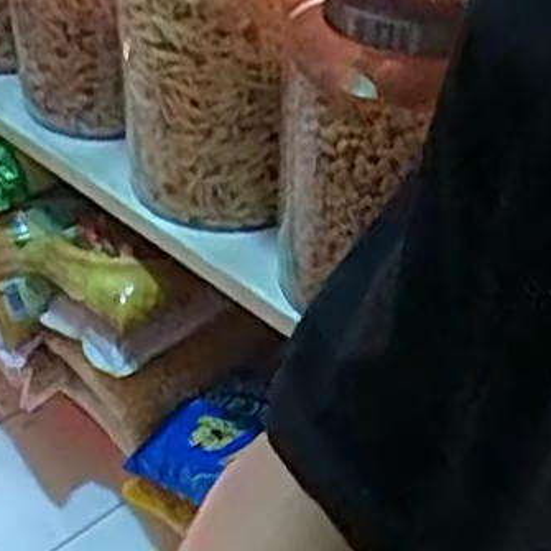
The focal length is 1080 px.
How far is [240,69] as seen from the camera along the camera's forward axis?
3.971 ft

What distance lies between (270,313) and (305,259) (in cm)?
15.9

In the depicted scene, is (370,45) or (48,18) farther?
(48,18)

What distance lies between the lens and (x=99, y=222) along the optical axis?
1.482 meters

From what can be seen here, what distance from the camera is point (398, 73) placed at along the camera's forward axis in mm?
1069

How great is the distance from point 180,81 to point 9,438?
3.064ft

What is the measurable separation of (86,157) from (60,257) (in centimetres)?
13.9

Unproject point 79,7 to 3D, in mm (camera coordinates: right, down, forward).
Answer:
(-255, -346, 1453)

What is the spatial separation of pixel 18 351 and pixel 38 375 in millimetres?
119

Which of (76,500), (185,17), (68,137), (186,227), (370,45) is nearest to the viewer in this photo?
(370,45)

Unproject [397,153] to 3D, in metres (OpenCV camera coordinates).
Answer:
(0.118, -0.117, 1.068)

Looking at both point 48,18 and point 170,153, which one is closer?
point 170,153

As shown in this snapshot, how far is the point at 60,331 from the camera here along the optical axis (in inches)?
60.07

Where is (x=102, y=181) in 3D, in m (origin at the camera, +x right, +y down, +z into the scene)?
(-0.227, -0.121, 1.437)

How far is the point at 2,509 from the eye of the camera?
6.175 ft

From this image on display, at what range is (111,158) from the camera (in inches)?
56.63

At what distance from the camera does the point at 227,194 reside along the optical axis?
131.4cm

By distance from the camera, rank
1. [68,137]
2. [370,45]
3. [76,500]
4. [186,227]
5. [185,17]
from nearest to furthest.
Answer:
[370,45]
[185,17]
[186,227]
[68,137]
[76,500]

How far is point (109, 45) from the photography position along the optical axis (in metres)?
1.460

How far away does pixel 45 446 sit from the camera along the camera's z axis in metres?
1.964

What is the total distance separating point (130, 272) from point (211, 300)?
0.144 metres

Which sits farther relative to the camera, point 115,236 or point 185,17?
point 115,236

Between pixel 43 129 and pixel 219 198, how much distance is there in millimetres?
310
